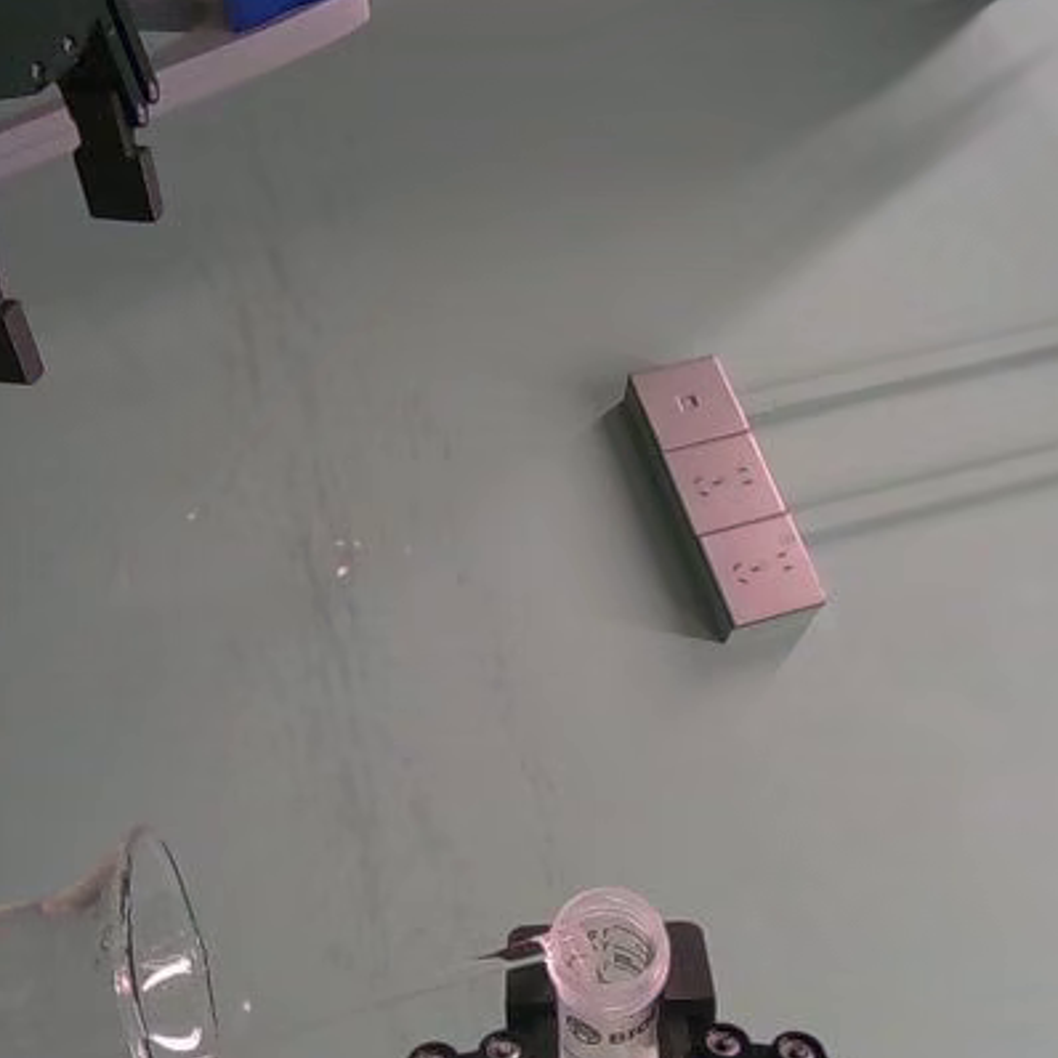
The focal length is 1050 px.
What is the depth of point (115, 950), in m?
0.13
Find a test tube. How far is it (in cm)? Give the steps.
Pixel: (607, 945)
Edges: (559, 1028), (655, 1028)
Apparent size = 655 - 559 = 96 px
Actual size ≈ 1.3 cm
Depth = focal length · actual size / apparent size = 1050 · 1.3 / 96 = 14.2 cm
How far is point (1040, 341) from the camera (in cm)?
102.3
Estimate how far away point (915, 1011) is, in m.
0.75
